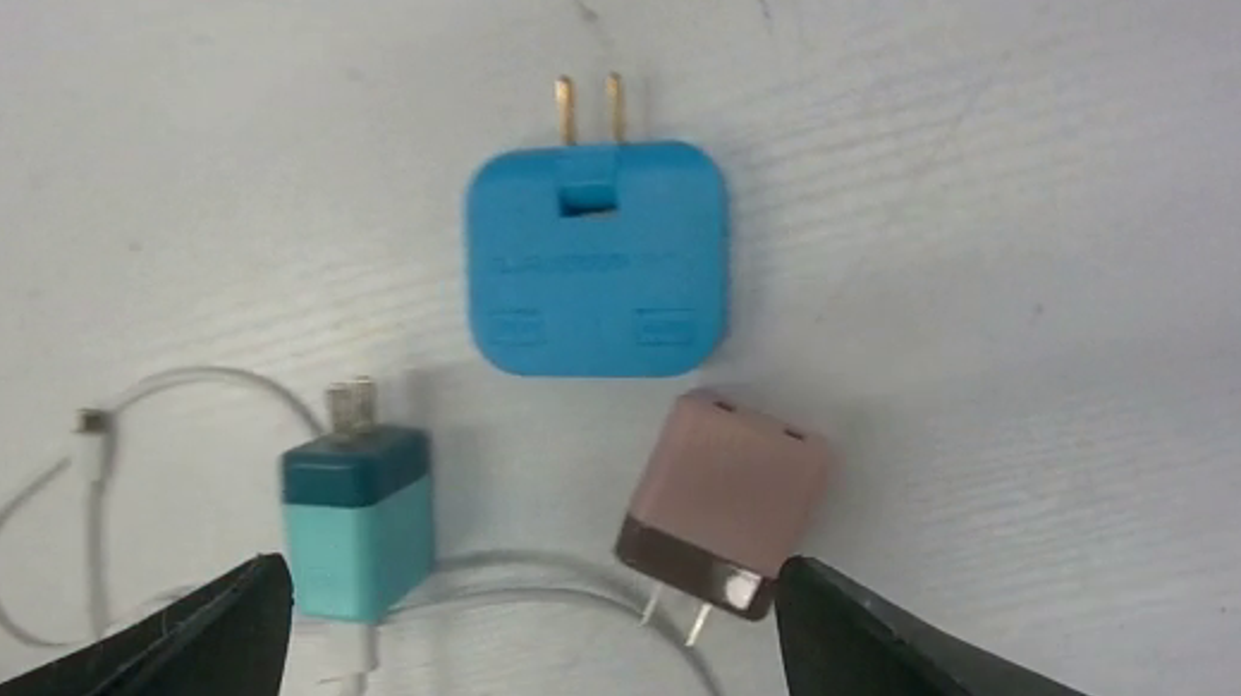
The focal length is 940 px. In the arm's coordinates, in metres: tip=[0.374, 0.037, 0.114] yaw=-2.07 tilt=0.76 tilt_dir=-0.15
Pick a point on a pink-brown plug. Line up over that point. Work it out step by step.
Pink-brown plug: at (728, 501)
Going straight down, the gripper lands at: (642, 486)
Error right in the image ≈ 0.021 m
Error up in the image ≈ -0.002 m
Image right, in the arm's axes = (cos(yaw), sin(yaw)) = (cos(-2.07), sin(-2.07)) = (-0.479, -0.878)
Image up, in the arm's axes = (-sin(yaw), cos(yaw)) = (0.878, -0.479)
Move = error right × image right + error up × image up = 0.021 × (-0.479, -0.878) + (-0.002) × (0.878, -0.479) = (-0.012, -0.017) m
New position = tip + move = (0.374, 0.037) + (-0.012, -0.017) = (0.362, 0.020) m
Length of the move = √((-0.012)² + (-0.017)²) = 0.021 m
Lined up before the move (within 0.02 m)? 0.021 ≥ 0.02, so no
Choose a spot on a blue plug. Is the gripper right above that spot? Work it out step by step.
Blue plug: at (598, 259)
Going straight down, the gripper lands at: (642, 486)
Error right in the image ≈ -0.014 m
Error up in the image ≈ 0.054 m
Image right, in the arm's axes = (cos(yaw), sin(yaw)) = (cos(-2.07), sin(-2.07)) = (-0.479, -0.878)
Image up, in the arm's axes = (-sin(yaw), cos(yaw)) = (0.878, -0.479)
Move = error right × image right + error up × image up = -0.014 × (-0.479, -0.878) + 0.054 × (0.878, -0.479) = (0.054, -0.014) m
New position = tip + move = (0.374, 0.037) + (0.054, -0.014) = (0.428, 0.023) m
Length of the move = √(0.054² + (-0.014)²) = 0.056 m
Lined up (within 0.02 m)? 0.056 ≥ 0.02, so no
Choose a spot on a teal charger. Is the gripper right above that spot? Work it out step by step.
Teal charger: at (355, 520)
Going straight down, the gripper lands at: (642, 486)
Error right in the image ≈ -0.069 m
Error up in the image ≈ -0.011 m
Image right, in the arm's axes = (cos(yaw), sin(yaw)) = (cos(-2.07), sin(-2.07)) = (-0.479, -0.878)
Image up, in the arm's axes = (-sin(yaw), cos(yaw)) = (0.878, -0.479)
Move = error right × image right + error up × image up = -0.069 × (-0.479, -0.878) + (-0.011) × (0.878, -0.479) = (0.023, 0.066) m
New position = tip + move = (0.374, 0.037) + (0.023, 0.066) = (0.397, 0.103) m
Length of the move = √(0.023² + 0.066²) = 0.070 m
Lined up (within 0.02 m)? 0.070 ≥ 0.02, so no
